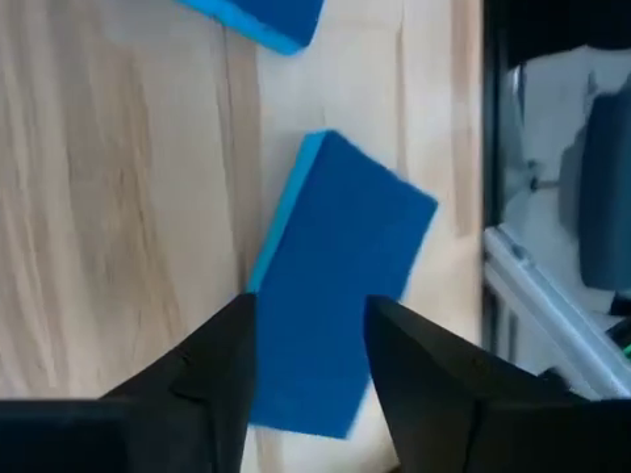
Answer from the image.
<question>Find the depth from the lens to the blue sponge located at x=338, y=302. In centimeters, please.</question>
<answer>Approx. 15 centimeters</answer>
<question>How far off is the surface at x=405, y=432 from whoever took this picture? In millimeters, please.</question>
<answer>Approx. 83 millimeters</answer>
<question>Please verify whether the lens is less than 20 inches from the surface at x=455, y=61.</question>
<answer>Yes</answer>
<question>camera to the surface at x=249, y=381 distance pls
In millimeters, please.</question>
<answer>Approx. 88 millimeters</answer>
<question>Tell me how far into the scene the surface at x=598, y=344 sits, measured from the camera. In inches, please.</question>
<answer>Approx. 8 inches</answer>
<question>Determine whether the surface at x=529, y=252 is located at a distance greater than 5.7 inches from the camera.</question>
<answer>Yes</answer>
